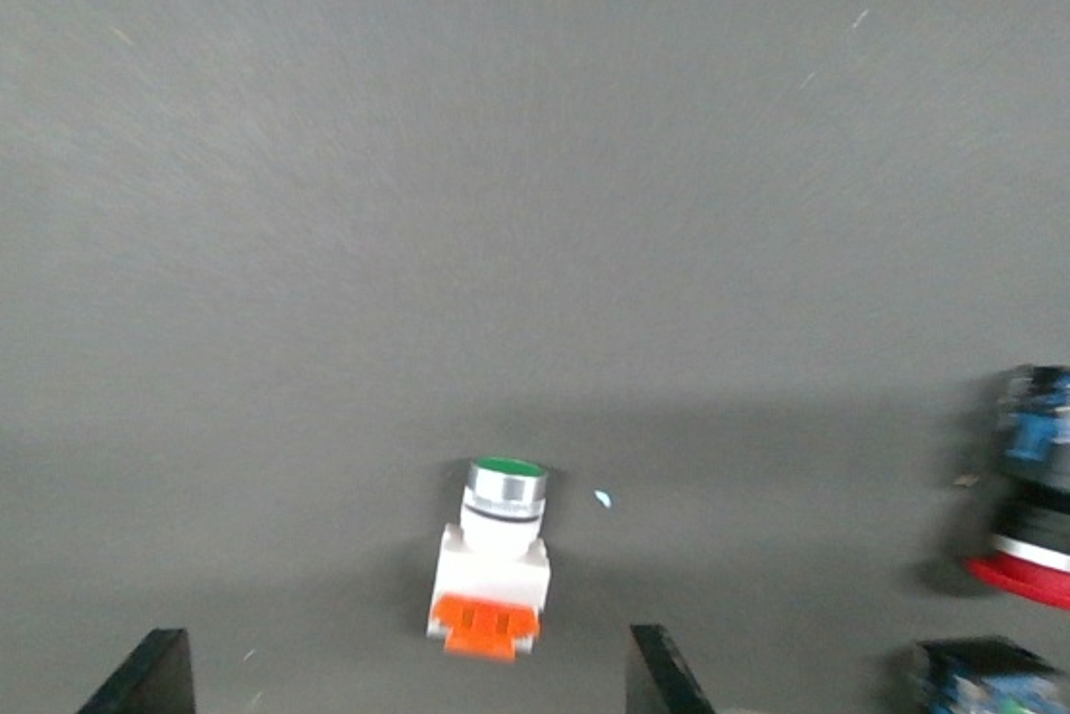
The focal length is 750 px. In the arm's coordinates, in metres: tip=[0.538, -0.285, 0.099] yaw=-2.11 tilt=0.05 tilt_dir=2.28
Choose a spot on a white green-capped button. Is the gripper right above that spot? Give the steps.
White green-capped button: at (492, 560)
Spot straight below the gripper: (434, 531)
Gap right in the picture ≈ 0.020 m
Gap up in the picture ≈ -0.003 m
Picture right, in the arm's axes = (cos(yaw), sin(yaw)) = (cos(-2.11), sin(-2.11)) = (-0.513, -0.858)
Picture up, in the arm's axes = (-sin(yaw), cos(yaw)) = (0.858, -0.513)
Move = gap right * picture right + gap up * picture up = 0.020 * (-0.513, -0.858) + (-0.003) * (0.858, -0.513) = (-0.013, -0.016) m
Goal = tip + move = (0.538, -0.285) + (-0.013, -0.016) = (0.525, -0.301) m
Distance to move = sqrt((-0.013)^2 + (-0.016)^2) = 0.021 m
Lined up (within 0.02 m)? 0.021 >= 0.02, so no
